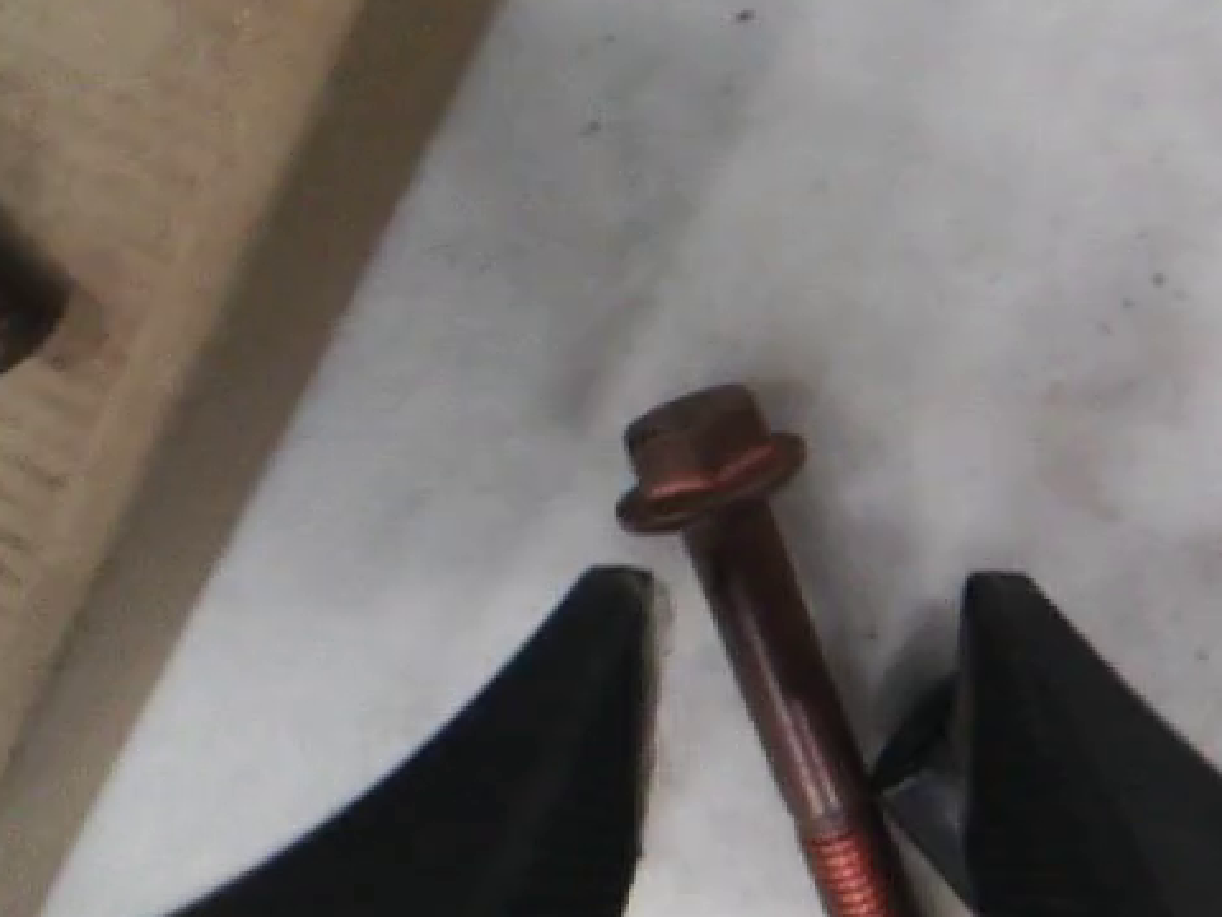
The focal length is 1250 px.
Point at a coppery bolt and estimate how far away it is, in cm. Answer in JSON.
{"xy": [744, 559], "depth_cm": 12.6}
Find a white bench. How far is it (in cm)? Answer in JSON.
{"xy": [1113, 126], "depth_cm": 13.2}
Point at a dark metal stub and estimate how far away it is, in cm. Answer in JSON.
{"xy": [6, 306], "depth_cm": 13.3}
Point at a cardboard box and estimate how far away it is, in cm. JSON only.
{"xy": [199, 126], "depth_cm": 13.4}
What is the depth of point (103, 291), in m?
0.137
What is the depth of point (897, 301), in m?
0.135
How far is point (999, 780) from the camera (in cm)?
11.3
